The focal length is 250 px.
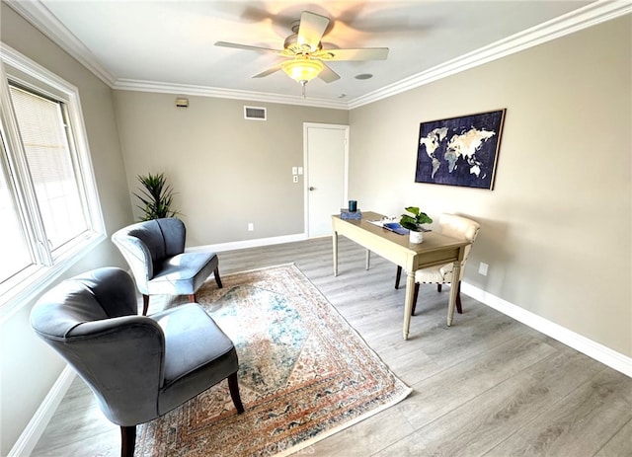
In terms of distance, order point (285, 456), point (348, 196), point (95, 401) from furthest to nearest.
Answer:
point (348, 196) > point (95, 401) > point (285, 456)

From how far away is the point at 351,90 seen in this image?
368 centimetres

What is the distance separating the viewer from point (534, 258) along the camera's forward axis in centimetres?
218

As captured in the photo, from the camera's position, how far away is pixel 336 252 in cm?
312

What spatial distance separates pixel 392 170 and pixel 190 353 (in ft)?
10.8

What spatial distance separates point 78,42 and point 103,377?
8.76 ft

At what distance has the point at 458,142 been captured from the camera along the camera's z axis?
2674mm

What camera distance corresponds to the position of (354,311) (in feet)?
8.09

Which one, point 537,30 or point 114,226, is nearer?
point 537,30

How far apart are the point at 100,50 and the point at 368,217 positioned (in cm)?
306

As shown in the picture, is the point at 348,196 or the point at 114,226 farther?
the point at 348,196

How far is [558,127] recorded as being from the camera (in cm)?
196

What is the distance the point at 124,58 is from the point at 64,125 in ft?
2.91

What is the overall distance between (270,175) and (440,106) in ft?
8.48

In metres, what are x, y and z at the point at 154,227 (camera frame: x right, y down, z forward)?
(-1.66, -0.01, 2.61)

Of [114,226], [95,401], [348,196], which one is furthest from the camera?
[348,196]

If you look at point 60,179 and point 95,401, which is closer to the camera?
point 95,401

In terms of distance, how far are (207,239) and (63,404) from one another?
2.63 m

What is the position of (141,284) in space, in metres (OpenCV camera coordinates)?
(-1.59, 0.51, 2.32)

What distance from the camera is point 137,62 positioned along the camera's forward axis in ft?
8.60

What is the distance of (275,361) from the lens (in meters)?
1.86

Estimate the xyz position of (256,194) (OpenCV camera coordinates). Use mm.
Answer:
(-980, -551, 4172)

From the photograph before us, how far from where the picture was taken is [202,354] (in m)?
1.31
